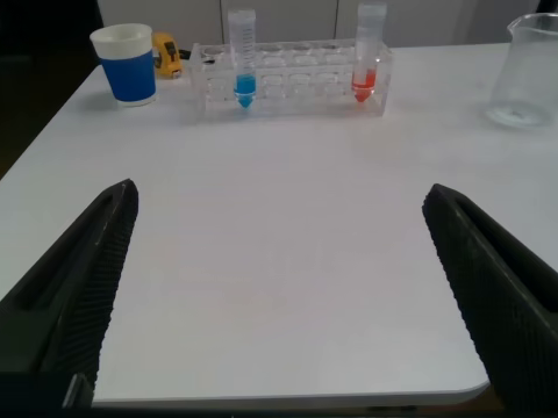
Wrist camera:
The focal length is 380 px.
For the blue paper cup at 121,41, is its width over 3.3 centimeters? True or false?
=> True.
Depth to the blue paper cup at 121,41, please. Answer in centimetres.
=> 45.5
